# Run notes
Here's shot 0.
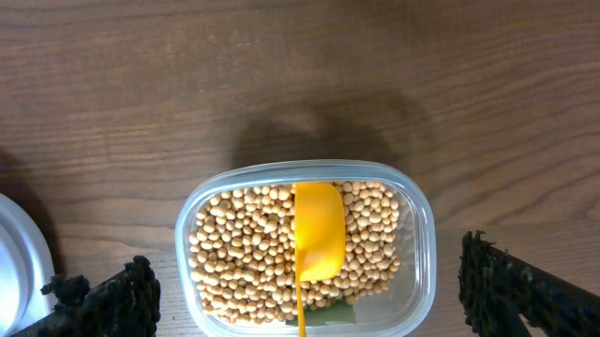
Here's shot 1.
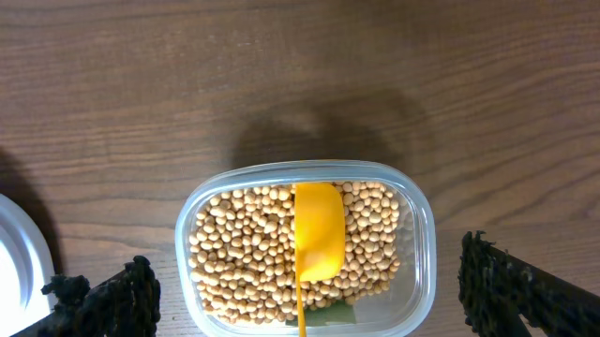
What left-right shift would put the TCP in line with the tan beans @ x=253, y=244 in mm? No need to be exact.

29 to the left

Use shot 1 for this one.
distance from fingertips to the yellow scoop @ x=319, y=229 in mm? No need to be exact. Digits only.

101

